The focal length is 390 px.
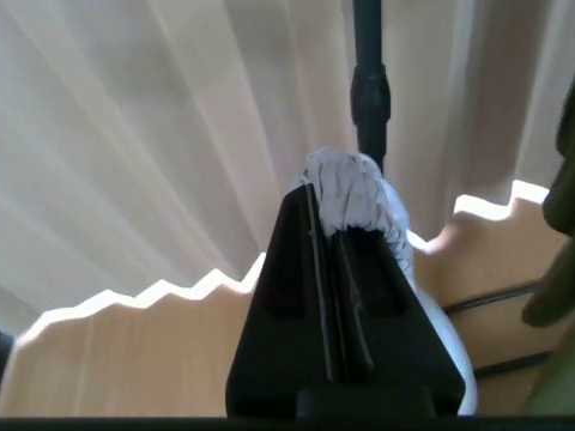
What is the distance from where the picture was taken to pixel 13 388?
1090 millimetres

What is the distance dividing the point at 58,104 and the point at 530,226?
112.2 centimetres

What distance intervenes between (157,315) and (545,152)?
109.8cm

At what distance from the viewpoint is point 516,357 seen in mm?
859

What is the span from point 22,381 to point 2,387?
59 mm

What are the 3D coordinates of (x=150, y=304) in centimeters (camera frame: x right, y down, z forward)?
(-40.5, 26.5, 114.3)

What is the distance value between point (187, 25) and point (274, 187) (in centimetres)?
37.5

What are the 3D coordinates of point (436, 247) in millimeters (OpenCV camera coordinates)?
(412, 89, 1060)

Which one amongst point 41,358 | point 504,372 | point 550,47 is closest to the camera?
point 550,47

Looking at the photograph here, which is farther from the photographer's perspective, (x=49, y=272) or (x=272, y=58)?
(x=49, y=272)

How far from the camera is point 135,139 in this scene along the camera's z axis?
66.6 cm

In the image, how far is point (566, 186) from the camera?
45.4cm

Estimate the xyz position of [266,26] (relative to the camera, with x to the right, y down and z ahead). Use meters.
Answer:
(-0.030, -0.272, 0.558)

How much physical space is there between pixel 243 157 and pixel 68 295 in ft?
2.174

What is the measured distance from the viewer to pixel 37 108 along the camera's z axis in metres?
0.591

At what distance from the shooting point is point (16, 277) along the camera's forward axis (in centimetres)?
92.3

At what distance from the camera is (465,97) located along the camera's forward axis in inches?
27.64

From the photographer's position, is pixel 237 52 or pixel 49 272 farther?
pixel 49 272

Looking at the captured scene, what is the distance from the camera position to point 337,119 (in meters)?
0.708

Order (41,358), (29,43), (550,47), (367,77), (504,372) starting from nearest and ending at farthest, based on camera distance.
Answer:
(367,77)
(29,43)
(550,47)
(504,372)
(41,358)

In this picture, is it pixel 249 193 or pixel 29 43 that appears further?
pixel 249 193

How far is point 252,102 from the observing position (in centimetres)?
65.3

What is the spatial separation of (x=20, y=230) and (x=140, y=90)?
44.4 cm
